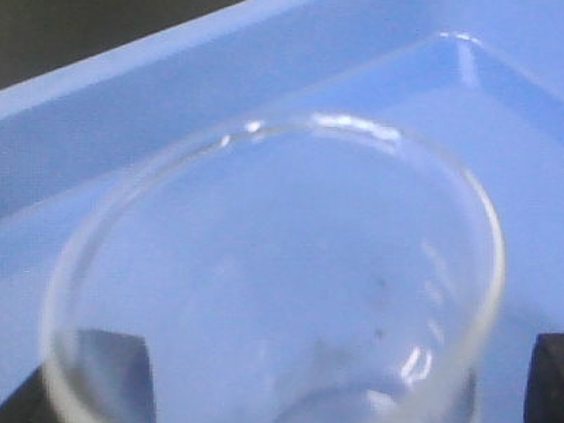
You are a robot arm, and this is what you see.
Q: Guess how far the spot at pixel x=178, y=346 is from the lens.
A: The depth is 15.1 centimetres.
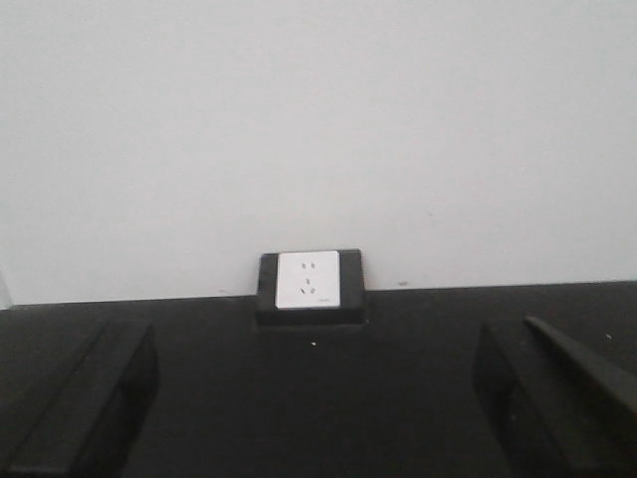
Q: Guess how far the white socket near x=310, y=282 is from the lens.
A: The depth is 68.1 centimetres.
